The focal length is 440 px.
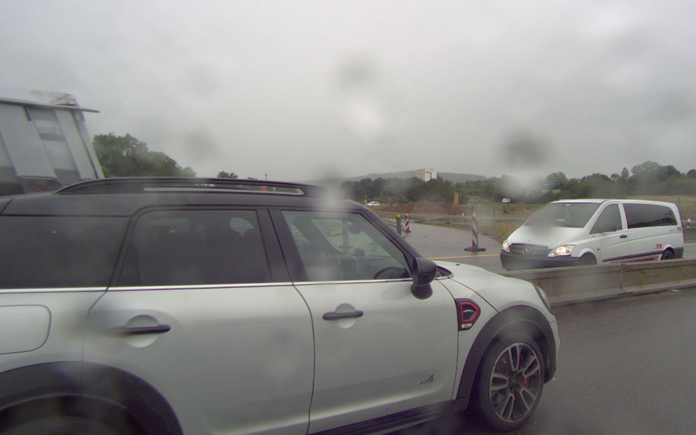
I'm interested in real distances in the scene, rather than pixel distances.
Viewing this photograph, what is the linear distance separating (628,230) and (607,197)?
2.80ft

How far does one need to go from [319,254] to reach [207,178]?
0.71 m

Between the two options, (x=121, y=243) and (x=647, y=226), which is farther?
(x=647, y=226)

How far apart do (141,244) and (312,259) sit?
2.82 ft

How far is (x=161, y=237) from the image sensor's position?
2.12 m

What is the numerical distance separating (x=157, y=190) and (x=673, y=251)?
12.9 metres

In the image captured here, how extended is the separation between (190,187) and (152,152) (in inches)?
242

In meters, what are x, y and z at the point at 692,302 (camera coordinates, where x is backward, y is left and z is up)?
(-7.24, -5.80, -1.38)

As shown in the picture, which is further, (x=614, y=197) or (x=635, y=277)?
(x=614, y=197)

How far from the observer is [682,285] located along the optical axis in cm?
911

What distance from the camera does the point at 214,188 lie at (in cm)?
235

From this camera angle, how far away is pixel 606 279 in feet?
25.4

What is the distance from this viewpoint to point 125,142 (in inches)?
300

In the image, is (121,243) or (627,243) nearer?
(121,243)

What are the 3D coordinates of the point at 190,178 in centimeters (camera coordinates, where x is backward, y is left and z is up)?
(-228, 81, 19)

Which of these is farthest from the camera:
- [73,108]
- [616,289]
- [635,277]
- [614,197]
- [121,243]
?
[614,197]

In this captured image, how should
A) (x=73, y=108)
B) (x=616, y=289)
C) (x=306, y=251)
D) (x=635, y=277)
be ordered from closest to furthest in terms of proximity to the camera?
(x=306, y=251) < (x=73, y=108) < (x=616, y=289) < (x=635, y=277)

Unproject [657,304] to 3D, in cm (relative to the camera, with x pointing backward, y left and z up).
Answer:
(-813, -584, -158)

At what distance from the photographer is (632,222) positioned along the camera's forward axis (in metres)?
10.1

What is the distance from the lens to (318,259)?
7.91ft

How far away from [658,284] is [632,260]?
2.54 feet

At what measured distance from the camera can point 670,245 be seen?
1086 cm

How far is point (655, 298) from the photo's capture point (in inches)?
303
